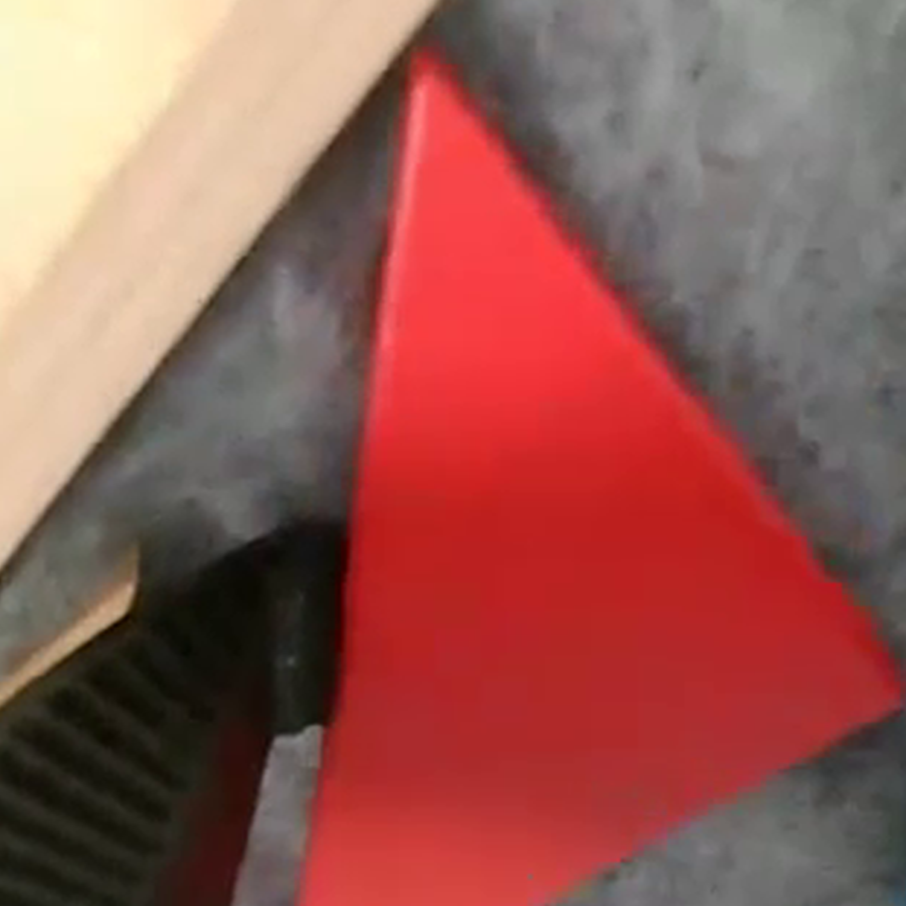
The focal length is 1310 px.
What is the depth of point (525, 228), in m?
0.094
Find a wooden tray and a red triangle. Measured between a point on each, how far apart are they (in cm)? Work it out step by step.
Wooden tray: pixel (199, 219), depth ≈ 9.4 cm
Red triangle: pixel (578, 496), depth ≈ 10.4 cm
Difference in the image plane ≈ 3.5 cm
Depth difference = 10.4 - 9.4 = 1.0 cm
Total distance = sqrt(difference in the image plane^2 + depth difference^2) = sqrt(3.5^2 + 1.0^2) = 3.6 cm
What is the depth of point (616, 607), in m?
0.108
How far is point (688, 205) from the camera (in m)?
0.103
